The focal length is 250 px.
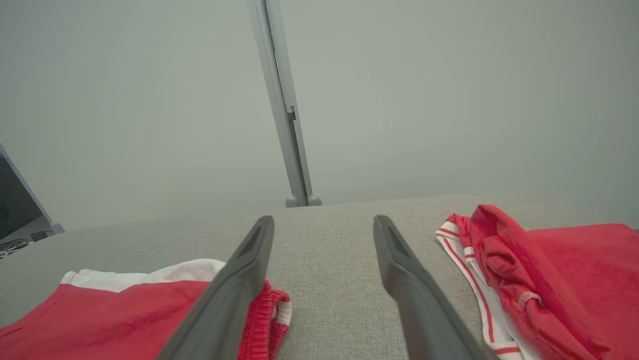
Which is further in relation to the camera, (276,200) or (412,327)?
(276,200)

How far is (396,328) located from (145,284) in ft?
0.808

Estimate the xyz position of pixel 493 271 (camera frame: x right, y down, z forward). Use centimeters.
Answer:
(14.0, 5.8, 19.1)

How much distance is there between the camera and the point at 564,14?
48.7 centimetres

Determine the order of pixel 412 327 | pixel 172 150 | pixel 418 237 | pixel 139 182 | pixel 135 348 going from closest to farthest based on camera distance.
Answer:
pixel 412 327
pixel 135 348
pixel 418 237
pixel 172 150
pixel 139 182

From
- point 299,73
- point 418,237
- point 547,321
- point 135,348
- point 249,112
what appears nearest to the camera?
point 547,321

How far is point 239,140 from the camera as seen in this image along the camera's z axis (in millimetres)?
726

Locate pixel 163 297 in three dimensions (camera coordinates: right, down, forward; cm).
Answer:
(-14.4, 9.3, 22.9)

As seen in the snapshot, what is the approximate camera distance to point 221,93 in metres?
0.670

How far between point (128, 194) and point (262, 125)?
566 millimetres

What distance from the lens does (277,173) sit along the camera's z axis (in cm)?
76.4

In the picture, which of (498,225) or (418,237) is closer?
(498,225)

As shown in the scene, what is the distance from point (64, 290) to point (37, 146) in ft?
2.891

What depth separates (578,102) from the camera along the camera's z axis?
557 mm

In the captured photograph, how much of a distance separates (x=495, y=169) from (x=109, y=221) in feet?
4.313

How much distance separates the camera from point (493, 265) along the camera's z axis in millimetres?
189

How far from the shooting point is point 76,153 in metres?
0.806

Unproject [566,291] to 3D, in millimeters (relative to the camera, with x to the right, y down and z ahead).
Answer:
(164, 61, 154)

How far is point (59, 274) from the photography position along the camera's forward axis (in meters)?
0.350

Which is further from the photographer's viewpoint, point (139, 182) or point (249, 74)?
point (139, 182)

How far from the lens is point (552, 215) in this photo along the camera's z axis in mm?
317

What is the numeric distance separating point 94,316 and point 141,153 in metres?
0.703
